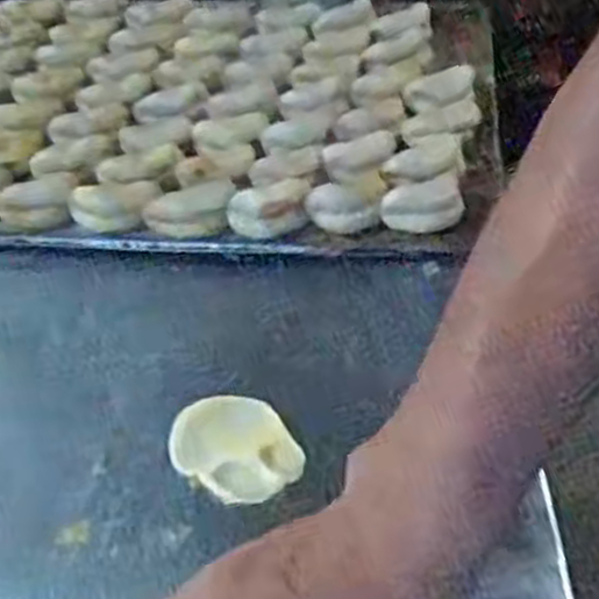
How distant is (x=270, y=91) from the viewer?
667 mm

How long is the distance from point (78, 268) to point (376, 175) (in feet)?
0.67

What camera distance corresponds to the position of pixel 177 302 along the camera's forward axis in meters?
0.54

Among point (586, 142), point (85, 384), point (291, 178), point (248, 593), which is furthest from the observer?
point (291, 178)

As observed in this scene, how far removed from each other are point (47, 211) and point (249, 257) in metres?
0.15

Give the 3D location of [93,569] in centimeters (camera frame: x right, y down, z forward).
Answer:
(-9.5, 12.3, 41.8)

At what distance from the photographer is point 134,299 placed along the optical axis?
54.8 centimetres

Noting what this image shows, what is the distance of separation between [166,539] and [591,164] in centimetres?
25.3

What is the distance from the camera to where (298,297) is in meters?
0.54

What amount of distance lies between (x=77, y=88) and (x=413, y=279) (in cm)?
34.3

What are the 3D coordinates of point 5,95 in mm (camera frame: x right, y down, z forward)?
(-239, -165, 701)

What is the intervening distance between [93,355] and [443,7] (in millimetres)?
431

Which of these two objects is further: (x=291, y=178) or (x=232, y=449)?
(x=291, y=178)

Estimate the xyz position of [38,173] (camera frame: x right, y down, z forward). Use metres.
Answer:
(-0.186, -0.090, 0.625)

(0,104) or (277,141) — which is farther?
(0,104)

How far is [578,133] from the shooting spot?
1.163 ft

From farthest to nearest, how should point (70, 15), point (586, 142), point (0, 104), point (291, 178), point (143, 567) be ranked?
point (70, 15) > point (0, 104) > point (291, 178) > point (143, 567) > point (586, 142)

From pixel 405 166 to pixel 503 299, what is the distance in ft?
0.79

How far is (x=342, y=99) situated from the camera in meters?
0.65

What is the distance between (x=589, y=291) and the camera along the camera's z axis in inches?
14.34

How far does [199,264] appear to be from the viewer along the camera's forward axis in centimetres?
56.7

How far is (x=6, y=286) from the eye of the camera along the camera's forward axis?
560mm

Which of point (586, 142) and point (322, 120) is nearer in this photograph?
point (586, 142)
